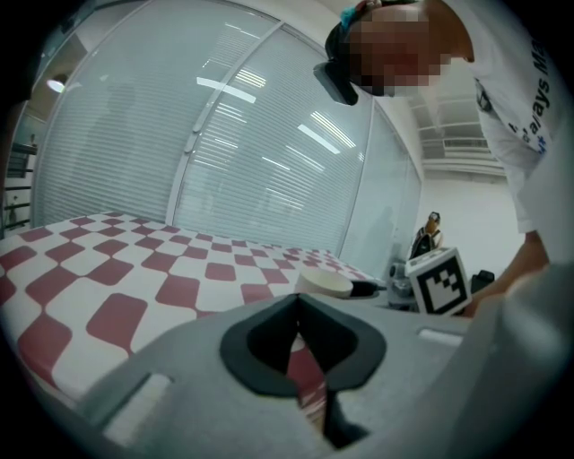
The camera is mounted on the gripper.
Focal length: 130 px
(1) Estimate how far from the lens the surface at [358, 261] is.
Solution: 1169 mm
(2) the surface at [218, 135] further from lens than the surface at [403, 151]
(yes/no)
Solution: no
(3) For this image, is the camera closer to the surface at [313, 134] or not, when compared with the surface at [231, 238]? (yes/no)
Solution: no
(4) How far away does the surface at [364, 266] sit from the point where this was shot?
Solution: 1253 mm
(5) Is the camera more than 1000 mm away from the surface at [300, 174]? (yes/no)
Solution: no
